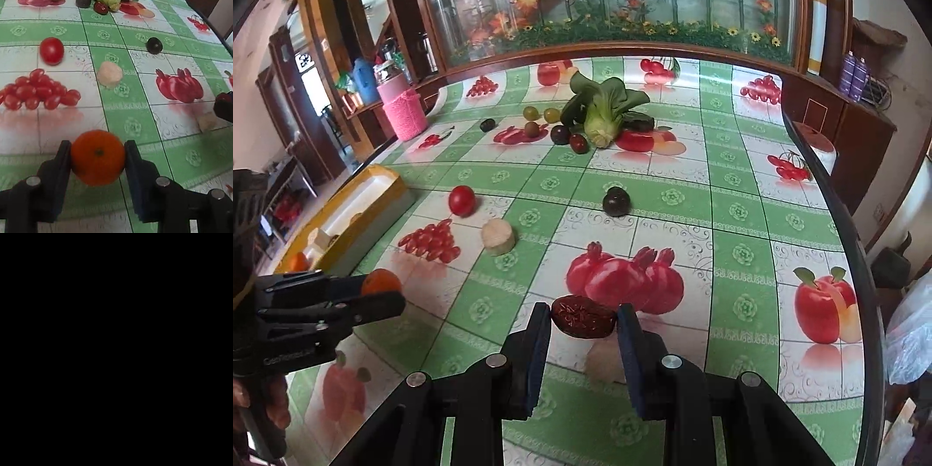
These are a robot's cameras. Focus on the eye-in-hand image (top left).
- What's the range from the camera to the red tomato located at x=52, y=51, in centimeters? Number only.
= 19.8
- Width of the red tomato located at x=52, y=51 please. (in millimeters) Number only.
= 29
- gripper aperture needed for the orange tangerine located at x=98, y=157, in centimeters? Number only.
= 3.1
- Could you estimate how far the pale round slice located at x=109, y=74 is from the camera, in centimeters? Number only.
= 20.3
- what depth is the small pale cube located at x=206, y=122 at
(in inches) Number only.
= 8.5
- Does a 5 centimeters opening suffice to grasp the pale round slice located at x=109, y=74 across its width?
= Yes
